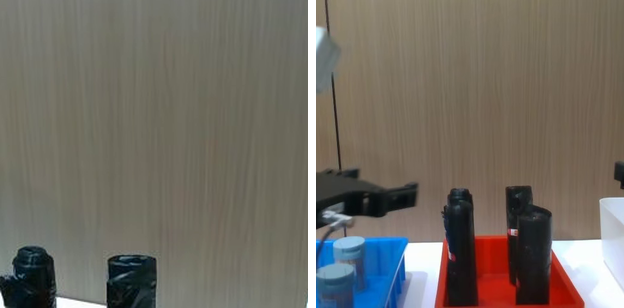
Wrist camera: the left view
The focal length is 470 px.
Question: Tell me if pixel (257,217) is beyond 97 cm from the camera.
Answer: Nope.

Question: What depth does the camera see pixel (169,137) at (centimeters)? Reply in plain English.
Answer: Pixel (169,137) appears at a camera distance of 58.6 cm.

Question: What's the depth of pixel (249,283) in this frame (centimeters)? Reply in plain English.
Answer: From the lens, pixel (249,283) is about 59.2 cm away.

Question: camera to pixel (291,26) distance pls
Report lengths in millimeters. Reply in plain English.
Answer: The estimated depth of pixel (291,26) from the camera is 518 mm.

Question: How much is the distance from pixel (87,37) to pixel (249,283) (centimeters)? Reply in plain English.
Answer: The Euclidean distance from pixel (87,37) to pixel (249,283) measures 36.9 cm.

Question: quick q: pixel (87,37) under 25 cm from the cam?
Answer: Nope.

